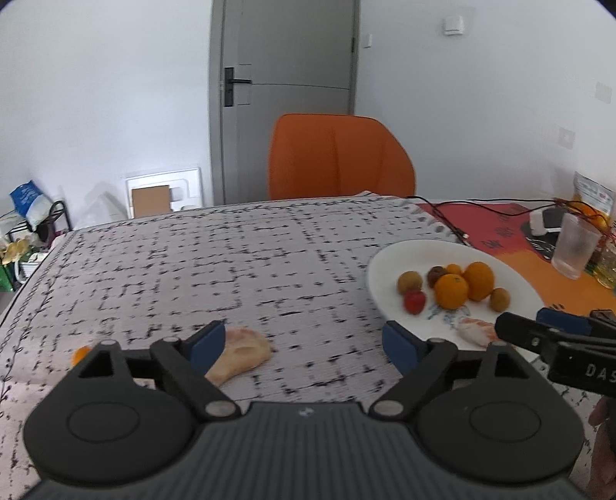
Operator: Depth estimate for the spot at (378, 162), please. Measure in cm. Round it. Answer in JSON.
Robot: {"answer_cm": 83}
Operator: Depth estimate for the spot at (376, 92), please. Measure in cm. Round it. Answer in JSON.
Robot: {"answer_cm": 138}
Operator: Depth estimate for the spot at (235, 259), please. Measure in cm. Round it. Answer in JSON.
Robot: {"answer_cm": 35}
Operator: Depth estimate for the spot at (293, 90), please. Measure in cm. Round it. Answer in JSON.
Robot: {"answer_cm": 148}
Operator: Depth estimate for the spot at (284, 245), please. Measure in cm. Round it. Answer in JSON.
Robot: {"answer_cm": 38}
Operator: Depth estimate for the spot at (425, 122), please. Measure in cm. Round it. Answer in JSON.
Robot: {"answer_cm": 109}
